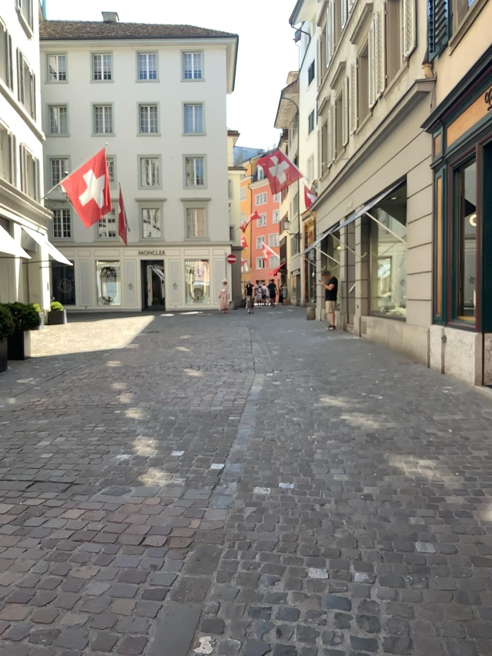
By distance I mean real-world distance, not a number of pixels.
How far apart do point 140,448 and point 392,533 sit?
2.06 m

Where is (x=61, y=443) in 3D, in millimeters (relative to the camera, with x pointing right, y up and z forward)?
(-1452, -918, 4312)

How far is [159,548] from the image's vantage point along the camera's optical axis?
260 cm

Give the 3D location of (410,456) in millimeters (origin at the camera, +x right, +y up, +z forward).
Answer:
(1161, -927, 3926)

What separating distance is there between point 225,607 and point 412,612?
720 millimetres

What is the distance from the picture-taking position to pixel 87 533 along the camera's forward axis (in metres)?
2.78

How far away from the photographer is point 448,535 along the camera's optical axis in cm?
272

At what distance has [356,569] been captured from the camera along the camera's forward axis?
2.42 m

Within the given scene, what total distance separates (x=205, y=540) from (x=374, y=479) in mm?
1304

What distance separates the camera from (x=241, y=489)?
3338 millimetres

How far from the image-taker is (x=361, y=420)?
4.90 metres

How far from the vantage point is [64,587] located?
7.56 ft

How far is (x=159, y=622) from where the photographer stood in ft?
6.75

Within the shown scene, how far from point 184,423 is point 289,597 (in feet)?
9.06

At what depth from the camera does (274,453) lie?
4.03 metres

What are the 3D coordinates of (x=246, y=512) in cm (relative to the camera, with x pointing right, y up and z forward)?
(-1, -102, 300)
